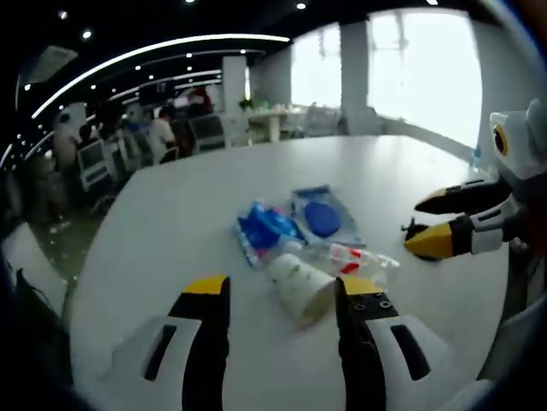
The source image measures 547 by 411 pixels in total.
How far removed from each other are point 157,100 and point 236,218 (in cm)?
295.2

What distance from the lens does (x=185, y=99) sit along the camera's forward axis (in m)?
4.32

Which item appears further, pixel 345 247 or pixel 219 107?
pixel 219 107

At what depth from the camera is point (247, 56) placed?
4256 mm

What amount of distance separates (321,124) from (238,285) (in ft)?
8.58

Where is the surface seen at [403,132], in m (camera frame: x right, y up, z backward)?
(1.650, 0.921, -1.779)

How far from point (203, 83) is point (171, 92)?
10.650 feet

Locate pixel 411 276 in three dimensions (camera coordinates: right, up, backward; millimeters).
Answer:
(237, -126, -233)

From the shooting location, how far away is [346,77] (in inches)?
92.30

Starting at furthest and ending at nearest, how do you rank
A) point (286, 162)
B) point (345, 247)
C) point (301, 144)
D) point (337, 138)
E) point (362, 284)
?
1. point (337, 138)
2. point (301, 144)
3. point (286, 162)
4. point (345, 247)
5. point (362, 284)

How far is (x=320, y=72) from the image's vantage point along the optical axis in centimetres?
287.4

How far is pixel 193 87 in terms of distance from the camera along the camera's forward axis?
4.48m

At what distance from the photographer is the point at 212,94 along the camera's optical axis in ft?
15.31

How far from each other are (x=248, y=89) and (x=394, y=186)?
234.25 inches

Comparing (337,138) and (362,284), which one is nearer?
(362,284)

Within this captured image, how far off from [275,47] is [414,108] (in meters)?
4.21

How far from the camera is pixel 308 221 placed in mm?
373

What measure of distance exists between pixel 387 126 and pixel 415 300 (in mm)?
2531

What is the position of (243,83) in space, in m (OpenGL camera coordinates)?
(-0.942, 3.603, -4.538)

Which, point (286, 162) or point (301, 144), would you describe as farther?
point (301, 144)

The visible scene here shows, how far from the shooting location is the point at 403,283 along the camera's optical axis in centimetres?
22.6

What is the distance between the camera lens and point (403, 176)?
586 mm

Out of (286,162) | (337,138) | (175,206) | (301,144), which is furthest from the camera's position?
(337,138)
